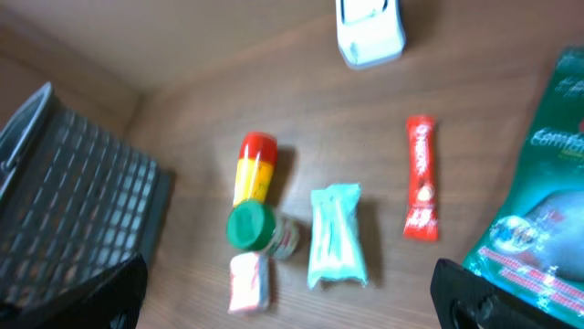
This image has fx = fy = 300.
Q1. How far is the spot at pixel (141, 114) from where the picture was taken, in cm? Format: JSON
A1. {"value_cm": 96.2}

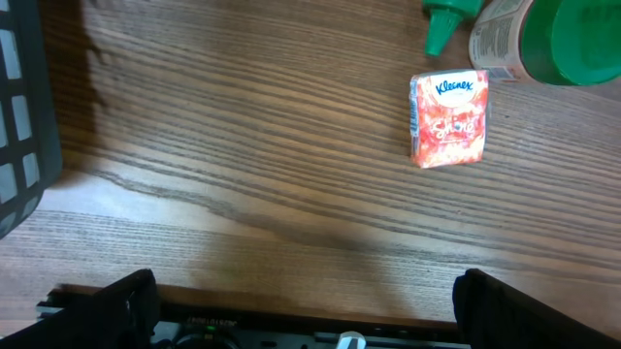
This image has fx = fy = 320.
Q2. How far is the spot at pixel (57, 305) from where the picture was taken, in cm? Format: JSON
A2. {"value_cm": 27.9}

